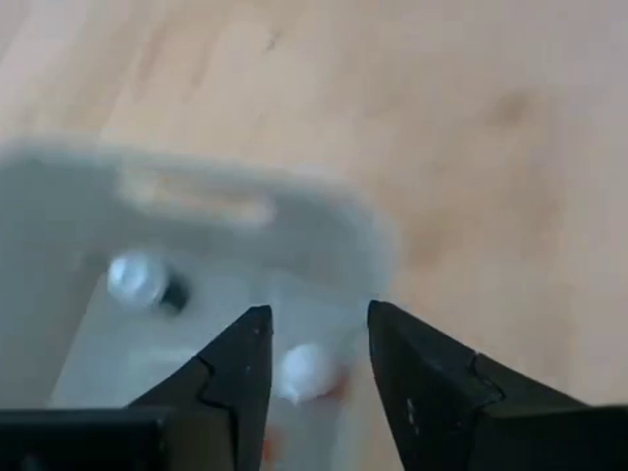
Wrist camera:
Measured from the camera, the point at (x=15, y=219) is 147 mm away.
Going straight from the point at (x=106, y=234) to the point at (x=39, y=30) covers 192 mm.
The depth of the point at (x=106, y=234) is 180 mm.
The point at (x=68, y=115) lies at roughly 243 mm from the camera.
